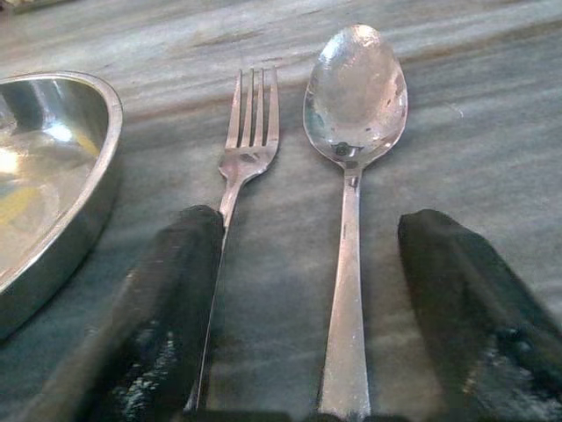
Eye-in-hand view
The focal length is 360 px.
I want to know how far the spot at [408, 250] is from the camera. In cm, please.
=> 9
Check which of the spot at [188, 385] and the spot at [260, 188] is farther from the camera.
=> spot at [260, 188]
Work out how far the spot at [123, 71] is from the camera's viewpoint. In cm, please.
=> 21
